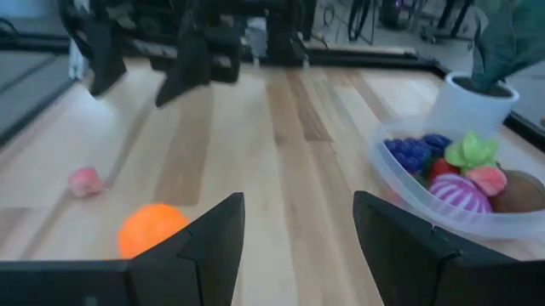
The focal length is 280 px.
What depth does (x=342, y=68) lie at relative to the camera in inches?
23.93

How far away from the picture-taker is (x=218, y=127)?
385 mm

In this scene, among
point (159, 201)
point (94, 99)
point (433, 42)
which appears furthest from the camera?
point (433, 42)

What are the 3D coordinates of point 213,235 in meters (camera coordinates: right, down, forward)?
(-0.015, 0.020, 0.070)

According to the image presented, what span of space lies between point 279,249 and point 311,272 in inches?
1.29

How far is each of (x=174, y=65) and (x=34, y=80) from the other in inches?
13.50

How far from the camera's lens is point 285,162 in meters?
0.34

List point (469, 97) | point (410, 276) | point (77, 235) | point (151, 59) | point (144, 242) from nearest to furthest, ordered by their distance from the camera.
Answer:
point (410, 276) → point (144, 242) → point (77, 235) → point (151, 59) → point (469, 97)

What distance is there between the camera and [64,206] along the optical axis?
257 millimetres

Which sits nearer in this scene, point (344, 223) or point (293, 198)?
point (344, 223)

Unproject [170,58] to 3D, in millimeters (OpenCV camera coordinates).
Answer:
(-117, -110, 313)

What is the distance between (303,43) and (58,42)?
50.9 cm

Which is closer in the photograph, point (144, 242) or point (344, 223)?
point (144, 242)

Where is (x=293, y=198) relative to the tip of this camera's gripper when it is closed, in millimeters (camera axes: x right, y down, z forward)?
(10, 27, 182)

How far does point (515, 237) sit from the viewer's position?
22.3 cm

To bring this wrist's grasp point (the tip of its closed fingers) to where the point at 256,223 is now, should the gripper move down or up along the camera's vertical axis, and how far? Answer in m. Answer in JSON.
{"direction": "down", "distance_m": 0.046}

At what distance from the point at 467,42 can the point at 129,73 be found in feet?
17.00

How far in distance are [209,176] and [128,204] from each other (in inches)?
3.32

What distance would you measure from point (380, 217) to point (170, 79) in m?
0.24

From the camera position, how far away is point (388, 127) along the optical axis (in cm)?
33.0

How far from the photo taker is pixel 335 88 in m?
0.52

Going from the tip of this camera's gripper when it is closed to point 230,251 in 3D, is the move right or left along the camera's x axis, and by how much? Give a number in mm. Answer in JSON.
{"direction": "left", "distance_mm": 24}

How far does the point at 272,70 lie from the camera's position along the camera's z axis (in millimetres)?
561

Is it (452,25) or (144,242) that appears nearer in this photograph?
(144,242)

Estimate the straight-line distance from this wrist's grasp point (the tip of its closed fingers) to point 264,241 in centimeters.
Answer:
15.0

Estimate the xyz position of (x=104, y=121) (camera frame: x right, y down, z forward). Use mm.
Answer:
(-231, -47, 374)

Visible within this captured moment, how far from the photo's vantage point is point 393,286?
78 millimetres
